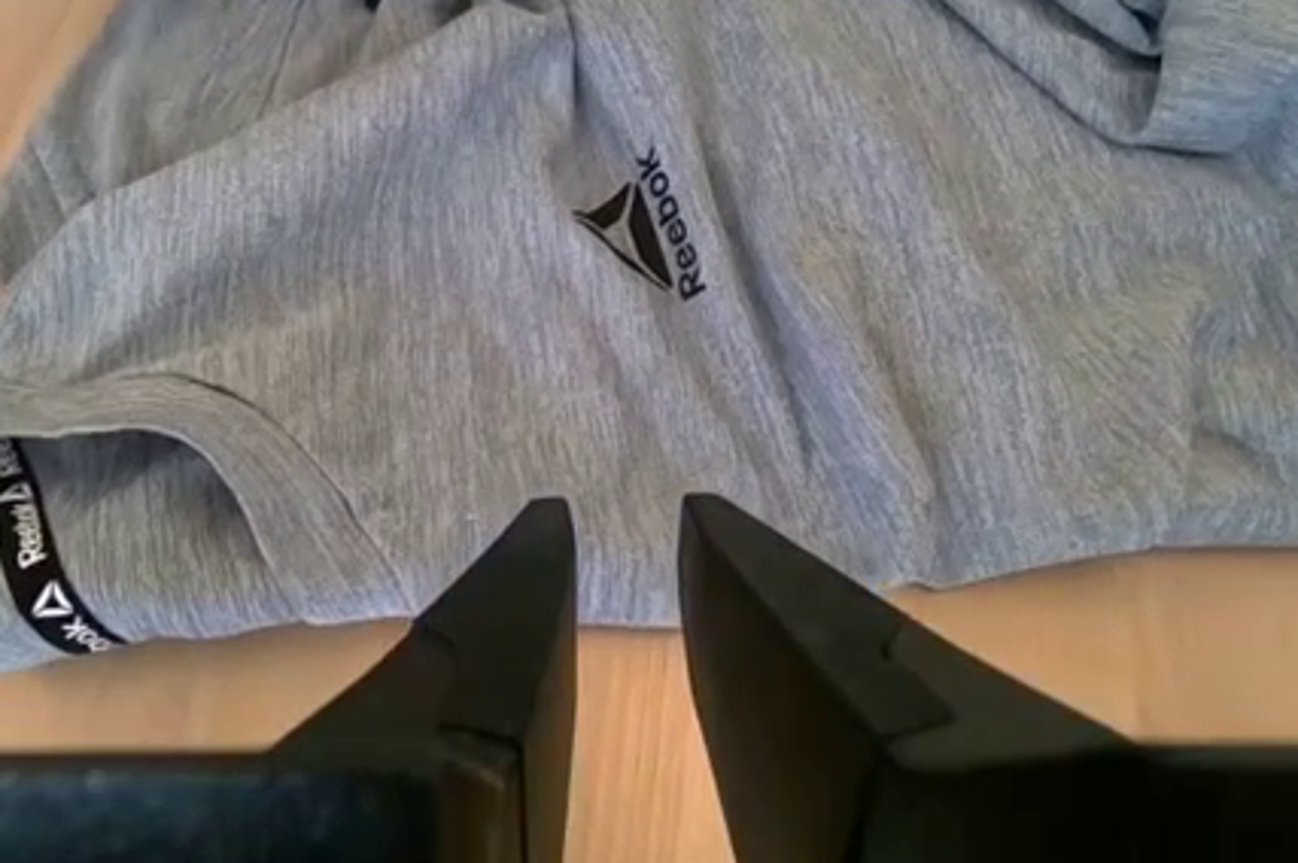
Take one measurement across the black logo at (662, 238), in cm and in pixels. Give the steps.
True size ≈ 3.1 cm
Edges: (621, 190), (704, 287)
Size in pixels = √((704 − 621)² + (287 − 190)²) = 128 px
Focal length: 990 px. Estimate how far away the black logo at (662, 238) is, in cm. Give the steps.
Distance from the camera = focal length × true size ÷ size in pixels = 990 × 3.1 ÷ 128 = 24.0 cm
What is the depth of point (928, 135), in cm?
25.9
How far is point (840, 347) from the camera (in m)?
0.227
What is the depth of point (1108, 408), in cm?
22.4
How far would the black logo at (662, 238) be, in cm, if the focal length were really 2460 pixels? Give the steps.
Distance from the camera = focal length × true size ÷ size in pixels = 2460 × 3.1 ÷ 128 = 59.6 cm
